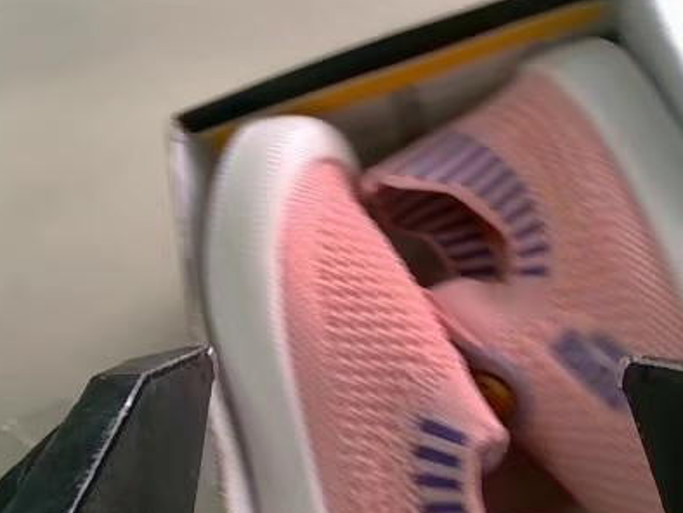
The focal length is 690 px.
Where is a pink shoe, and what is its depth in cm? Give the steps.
Position in the image: (371, 435)
Opposite edges: (233, 408), (461, 358)
Apparent size = √((461 − 233)² + (408 − 358)²) = 233 px
Real size ≈ 5.4 cm
Distance = focal length × real size ÷ apparent size = 690 × 5.4 ÷ 233 = 16.0 cm
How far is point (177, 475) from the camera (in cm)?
8.4
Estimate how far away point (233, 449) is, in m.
0.16
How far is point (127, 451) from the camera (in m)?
0.07
